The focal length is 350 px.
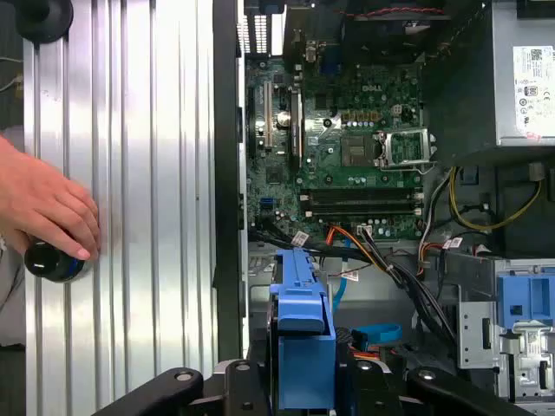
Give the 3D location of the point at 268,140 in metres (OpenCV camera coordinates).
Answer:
(-0.009, -0.091, 0.440)

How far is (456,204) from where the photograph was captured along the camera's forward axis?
463mm

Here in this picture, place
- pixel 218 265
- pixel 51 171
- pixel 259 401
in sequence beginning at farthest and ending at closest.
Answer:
pixel 51 171 → pixel 218 265 → pixel 259 401

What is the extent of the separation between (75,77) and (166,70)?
0.126 meters

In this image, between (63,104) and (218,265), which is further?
(63,104)

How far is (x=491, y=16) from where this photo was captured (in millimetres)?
322

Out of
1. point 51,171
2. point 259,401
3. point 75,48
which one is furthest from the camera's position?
point 75,48

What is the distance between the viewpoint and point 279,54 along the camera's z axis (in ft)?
1.486

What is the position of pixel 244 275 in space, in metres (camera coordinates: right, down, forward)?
(-0.027, 0.055, 0.301)

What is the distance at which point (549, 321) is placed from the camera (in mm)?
306

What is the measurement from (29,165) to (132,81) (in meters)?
0.169

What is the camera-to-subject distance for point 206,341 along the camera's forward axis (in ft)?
1.519

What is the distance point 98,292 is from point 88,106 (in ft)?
0.835

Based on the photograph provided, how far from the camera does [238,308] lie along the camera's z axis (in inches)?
11.52

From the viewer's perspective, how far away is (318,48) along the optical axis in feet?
1.408

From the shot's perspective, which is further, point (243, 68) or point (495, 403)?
point (243, 68)

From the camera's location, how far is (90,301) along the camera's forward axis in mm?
463

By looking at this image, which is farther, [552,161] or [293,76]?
[293,76]

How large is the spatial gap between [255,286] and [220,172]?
0.215 metres

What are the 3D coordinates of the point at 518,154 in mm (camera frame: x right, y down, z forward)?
(255, -60, 358)

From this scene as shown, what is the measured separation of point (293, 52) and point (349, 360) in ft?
1.333

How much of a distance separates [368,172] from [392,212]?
0.060 m

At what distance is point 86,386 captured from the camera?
1.512 ft
